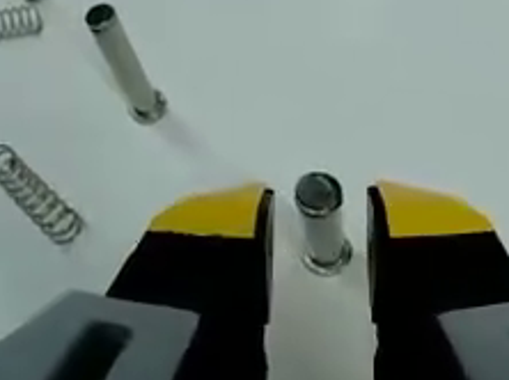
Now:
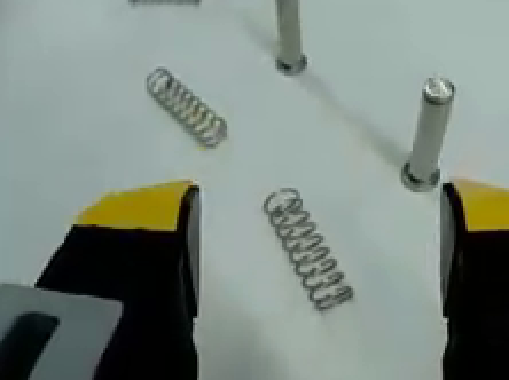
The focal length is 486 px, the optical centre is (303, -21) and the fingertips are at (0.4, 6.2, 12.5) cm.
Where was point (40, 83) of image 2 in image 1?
out of view
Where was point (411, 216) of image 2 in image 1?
[316, 294]
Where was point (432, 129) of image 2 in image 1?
[322, 233]
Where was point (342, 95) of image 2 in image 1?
[213, 140]
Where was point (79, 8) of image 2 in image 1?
out of view
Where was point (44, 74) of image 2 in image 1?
out of view
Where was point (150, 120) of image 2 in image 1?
out of view
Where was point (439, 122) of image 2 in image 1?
[327, 228]
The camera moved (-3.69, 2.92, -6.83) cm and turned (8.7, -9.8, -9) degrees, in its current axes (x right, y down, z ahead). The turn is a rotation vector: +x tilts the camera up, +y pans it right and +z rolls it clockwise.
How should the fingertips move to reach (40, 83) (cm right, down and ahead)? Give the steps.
Match in image 1: out of view, so can't triangulate
Estimated depth ≈ 25.1 cm
Right of the camera ≈ -15.5 cm
Down from the camera ≈ 6.1 cm
From the fingertips = (right, down, depth) - fingertips = (-15.5, 6.1, 25.1) - (0.4, 6.2, 12.5) = (-15.9, -0.1, 12.6) cm
Would the fingertips close on that exact spot? no
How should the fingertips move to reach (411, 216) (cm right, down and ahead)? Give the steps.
Match in image 1: (316, 294)
Lens distortion: too large to triangulate
Estimated depth ≈ 17.9 cm
Right of the camera ≈ 4.4 cm
Down from the camera ≈ 9.7 cm
From the fingertips = (right, down, depth) - fingertips = (4.4, 9.7, 17.9) - (0.4, 6.2, 12.5) = (4.0, 3.5, 5.4) cm
Would the fingertips close on that exact spot? no
